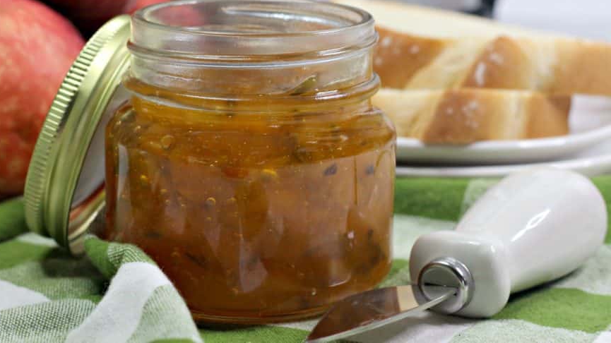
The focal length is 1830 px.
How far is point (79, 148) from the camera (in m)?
0.516
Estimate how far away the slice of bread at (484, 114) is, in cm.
59.8
